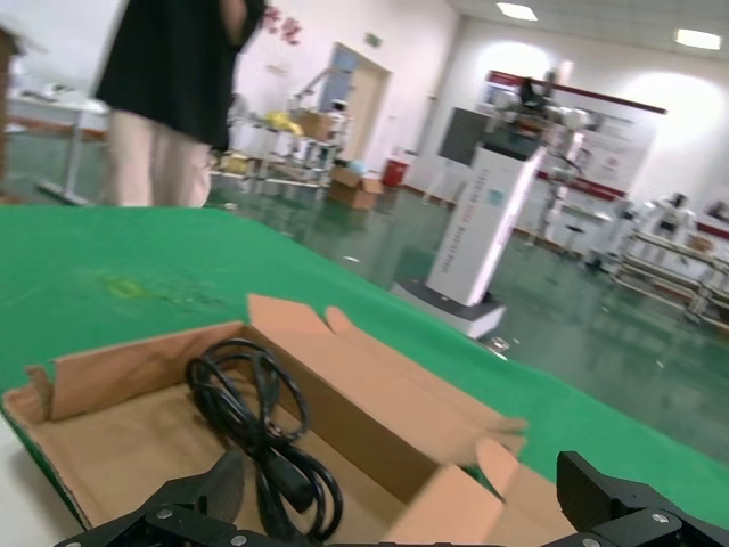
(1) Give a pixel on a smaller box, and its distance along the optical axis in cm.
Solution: (103,439), 33 centimeters
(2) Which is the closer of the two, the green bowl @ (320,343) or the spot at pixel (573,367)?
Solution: This image doesn't seem to have a green bowl in it.
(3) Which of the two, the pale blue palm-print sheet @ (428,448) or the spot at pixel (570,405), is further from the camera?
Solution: I'd need a view that shows the pale blue palm-print sheet, and this one doesn't.
